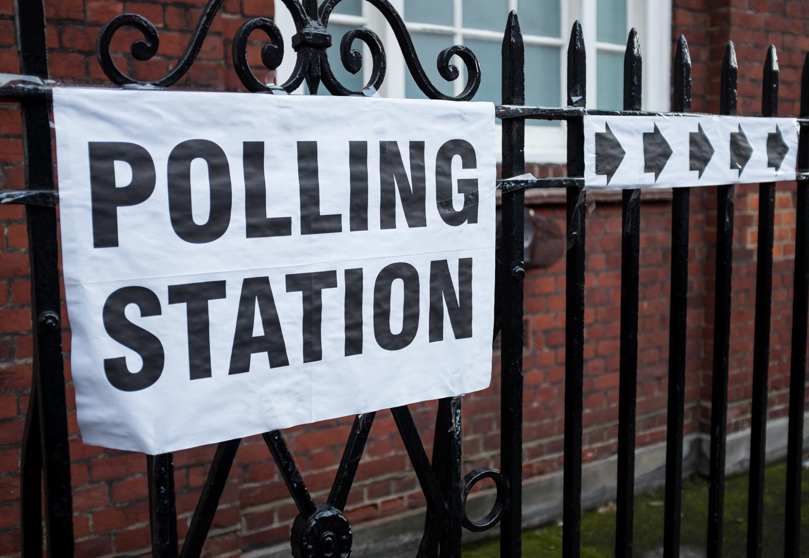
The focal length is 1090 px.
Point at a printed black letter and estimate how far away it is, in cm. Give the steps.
Location: (132, 339)
Opposite edges: (129, 287), (136, 390)
Span in pixels = √((136 − 129)² + (390 − 287)²) = 103 px
Actual span ≈ 19.9 cm
Depth = focal length × actual span / span in pixels = 1090 × 19.9 / 103 = 210.6 cm
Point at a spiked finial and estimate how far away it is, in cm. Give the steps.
Location: (513, 62)
Opposite edges: (512, 9), (513, 103)
Span in pixels = √((513 − 512)² + (103 − 9)²) = 94 px
Actual span ≈ 20.9 cm
Depth = focal length × actual span / span in pixels = 1090 × 20.9 / 94 = 242.4 cm
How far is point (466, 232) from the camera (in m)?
2.396
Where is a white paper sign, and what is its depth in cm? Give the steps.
Location: (270, 258)
Opposite edges: (66, 278), (493, 239)
Span in pixels = √((493 − 66)² + (278 − 239)²) = 429 px
Actual span ≈ 86.1 cm
Depth = focal length × actual span / span in pixels = 1090 × 86.1 / 429 = 218.8 cm
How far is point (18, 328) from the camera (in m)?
3.230
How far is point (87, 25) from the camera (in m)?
3.228
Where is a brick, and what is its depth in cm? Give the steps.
Location: (119, 516)
Opposite edges: (93, 523), (148, 510)
Span in pixels = √((148 − 93)² + (523 − 510)²) = 57 px
Actual span ≈ 17.9 cm
Depth = focal length × actual span / span in pixels = 1090 × 17.9 / 57 = 342.3 cm
